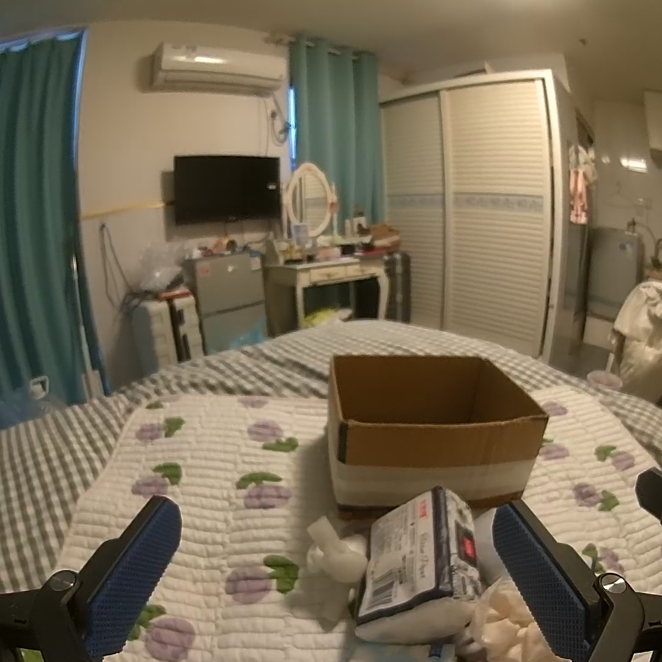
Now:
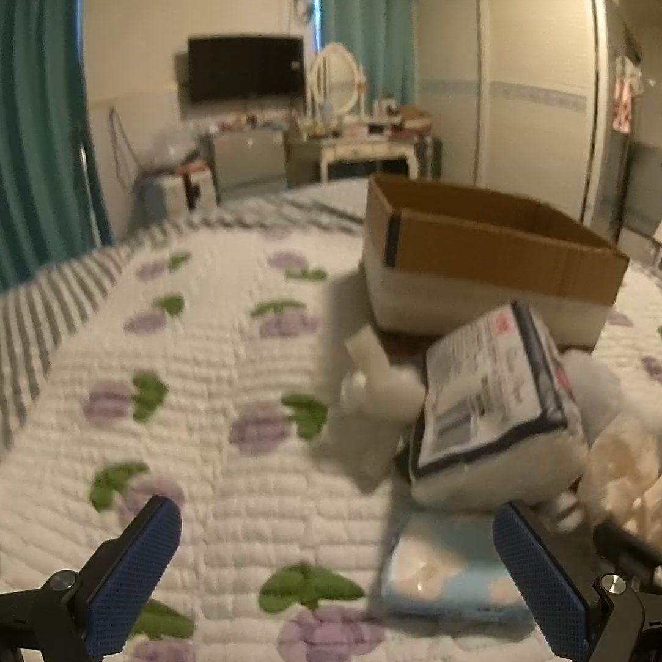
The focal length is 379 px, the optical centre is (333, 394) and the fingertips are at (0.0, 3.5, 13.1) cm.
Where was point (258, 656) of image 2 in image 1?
out of view
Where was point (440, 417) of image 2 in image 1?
[375, 581]
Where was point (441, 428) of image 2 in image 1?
[376, 589]
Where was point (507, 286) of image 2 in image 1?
[436, 466]
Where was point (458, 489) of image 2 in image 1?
[385, 631]
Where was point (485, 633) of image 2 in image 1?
out of view
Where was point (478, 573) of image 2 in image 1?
out of view
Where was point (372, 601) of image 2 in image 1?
out of view
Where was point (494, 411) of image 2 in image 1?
[407, 582]
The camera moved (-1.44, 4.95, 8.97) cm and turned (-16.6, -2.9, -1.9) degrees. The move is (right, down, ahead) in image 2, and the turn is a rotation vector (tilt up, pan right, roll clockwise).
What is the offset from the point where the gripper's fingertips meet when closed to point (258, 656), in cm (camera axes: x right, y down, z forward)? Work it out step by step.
In image 1: out of view, so can't triangulate
Depth ≈ 13.7 cm
Right of the camera ≈ -3.3 cm
Down from the camera ≈ 11.7 cm
From the fingertips = (right, down, depth) − fingertips = (-3.3, 11.7, 13.7) − (0.0, 3.5, 13.1) = (-3.3, 8.2, 0.6) cm
Between the fingers? no
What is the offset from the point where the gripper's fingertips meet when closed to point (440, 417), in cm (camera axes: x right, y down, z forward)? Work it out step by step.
In image 1: (375, 581)
Lens distortion: noticeable, but triangulation still works here
Without the rotation = (375, 581) rotated by (16.6, 2.9, 1.9) degrees = (386, 461)
Shift in x = 386 − 440 = -54 px
Pixels from centre = 386 − 333 = 53 px
Depth = (focal length × move right − pixels from centre × move ahead) / shift = (379 × (-1.44) − 53 × 8.97) / (-54) = (-545.76 − 475.41) / (-54) = -1021.17 / (-54) = 18.9 cm
Right of the camera ≈ 5.5 cm
Down from the camera ≈ 1.2 cm
From the fingertips = (right, down, depth) − fingertips = (5.5, 1.2, 18.9) − (0.0, 3.5, 13.1) = (5.5, -2.3, 5.8) cm
Between the fingers? no
